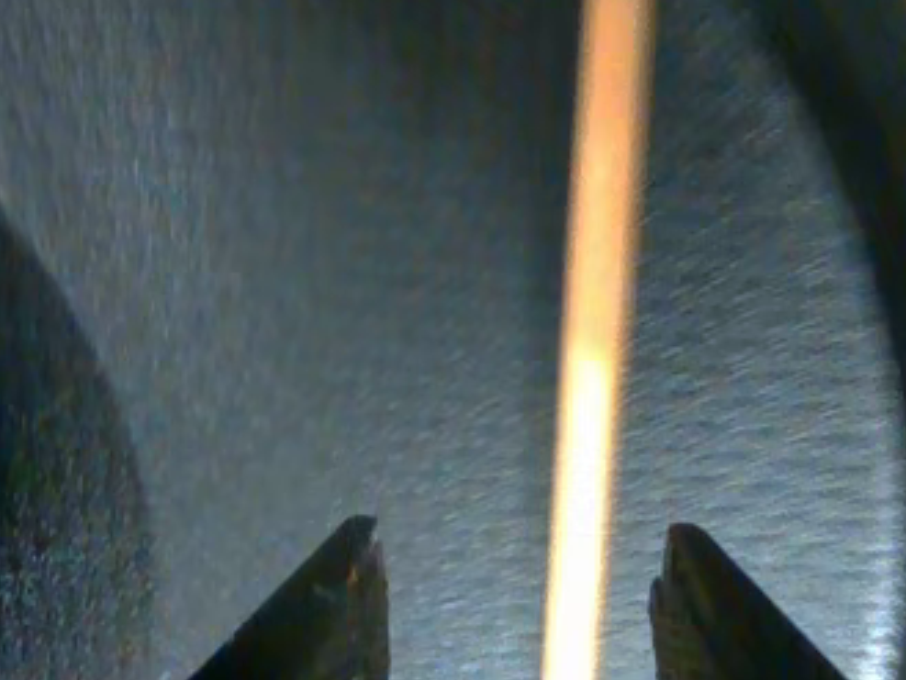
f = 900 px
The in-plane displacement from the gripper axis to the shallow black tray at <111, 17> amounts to 6.0 cm to the left and 4.6 cm up.
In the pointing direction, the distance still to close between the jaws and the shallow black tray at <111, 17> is 6.1 cm.
